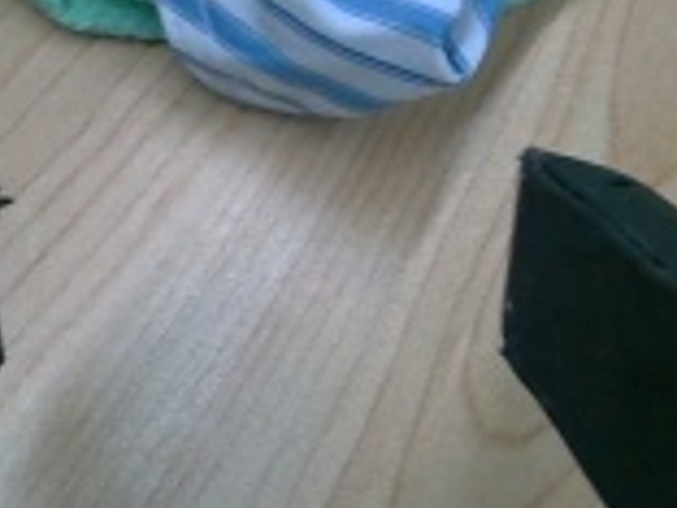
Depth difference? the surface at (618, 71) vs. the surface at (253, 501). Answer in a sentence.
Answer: The surface at (618, 71) sits 0.033 m further back.
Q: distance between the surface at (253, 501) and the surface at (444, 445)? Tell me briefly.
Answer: Around 0.027 m.
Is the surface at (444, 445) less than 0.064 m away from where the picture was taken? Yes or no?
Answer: no
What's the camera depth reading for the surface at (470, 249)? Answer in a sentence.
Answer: It's about 0.147 m away.
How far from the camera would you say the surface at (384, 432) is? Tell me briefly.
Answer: Approximately 0.135 m.
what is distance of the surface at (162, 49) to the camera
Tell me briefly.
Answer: Maybe 0.154 m.
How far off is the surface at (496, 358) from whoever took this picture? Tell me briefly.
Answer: About 0.141 m from the camera.
